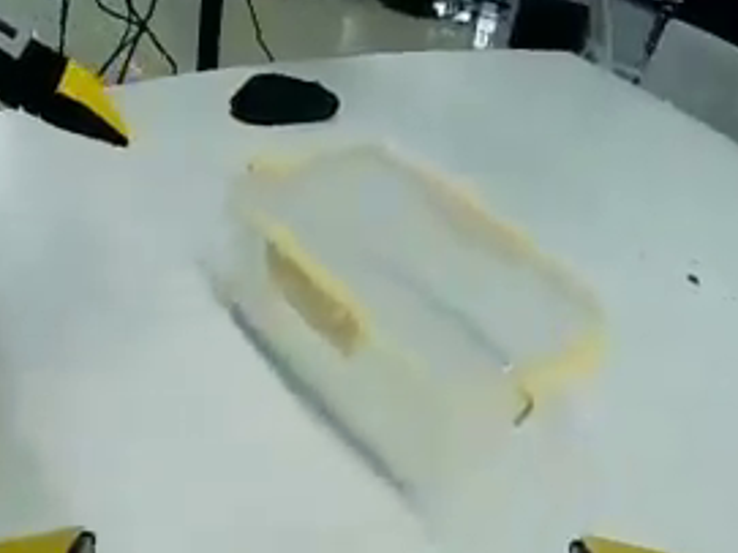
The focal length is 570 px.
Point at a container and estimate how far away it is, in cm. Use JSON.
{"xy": [409, 309], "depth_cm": 32.0}
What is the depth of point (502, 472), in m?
0.25
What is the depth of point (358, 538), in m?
0.21
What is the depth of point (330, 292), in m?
0.22
